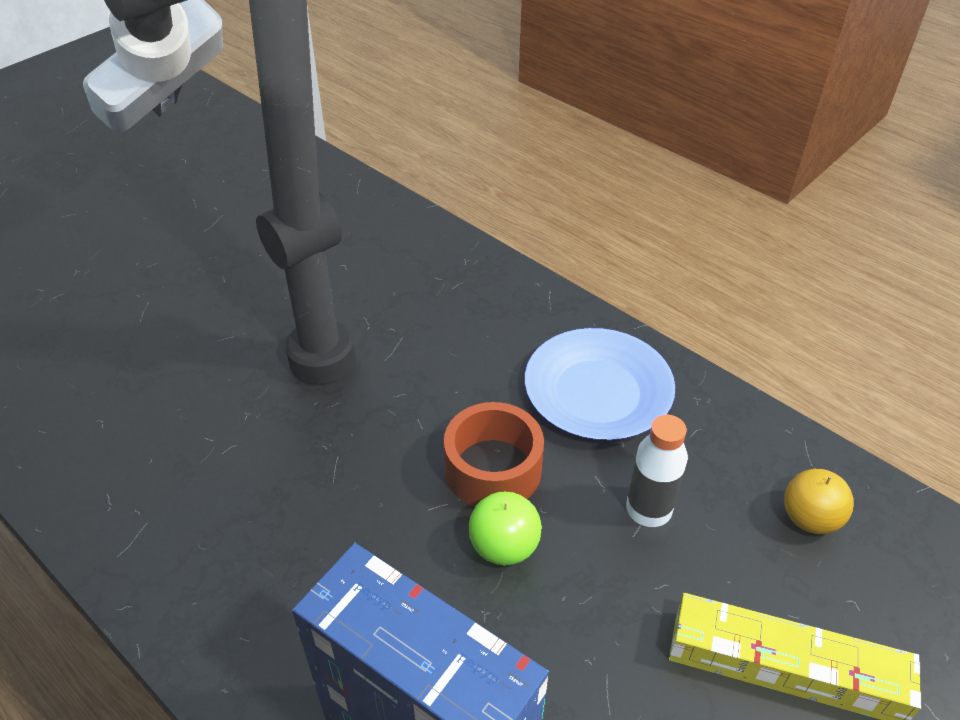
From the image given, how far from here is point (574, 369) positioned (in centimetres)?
98.6

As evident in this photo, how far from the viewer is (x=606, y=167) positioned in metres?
2.354

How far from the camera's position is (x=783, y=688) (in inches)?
28.98

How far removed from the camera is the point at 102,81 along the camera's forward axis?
2.879 feet

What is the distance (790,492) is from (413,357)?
421 mm

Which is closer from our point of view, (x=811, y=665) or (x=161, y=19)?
(x=811, y=665)

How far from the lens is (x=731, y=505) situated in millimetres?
868

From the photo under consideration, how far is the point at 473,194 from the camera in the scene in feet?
7.449

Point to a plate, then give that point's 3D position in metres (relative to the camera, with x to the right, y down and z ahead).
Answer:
(599, 383), at (0.130, 0.026, 0.972)

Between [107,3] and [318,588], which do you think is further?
[107,3]

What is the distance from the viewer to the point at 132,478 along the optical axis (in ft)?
2.915

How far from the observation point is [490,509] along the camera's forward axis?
794 mm

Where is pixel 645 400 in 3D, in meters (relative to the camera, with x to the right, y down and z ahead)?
(0.176, 0.043, 0.951)

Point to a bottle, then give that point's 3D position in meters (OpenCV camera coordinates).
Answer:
[658,472], at (0.158, 0.099, 0.790)

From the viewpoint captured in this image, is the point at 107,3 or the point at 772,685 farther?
the point at 107,3

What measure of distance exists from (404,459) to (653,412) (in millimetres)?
262

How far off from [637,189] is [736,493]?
60.09 inches

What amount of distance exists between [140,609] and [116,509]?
11.7 centimetres

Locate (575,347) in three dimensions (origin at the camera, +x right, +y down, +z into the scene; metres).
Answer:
(0.107, -0.014, 0.999)
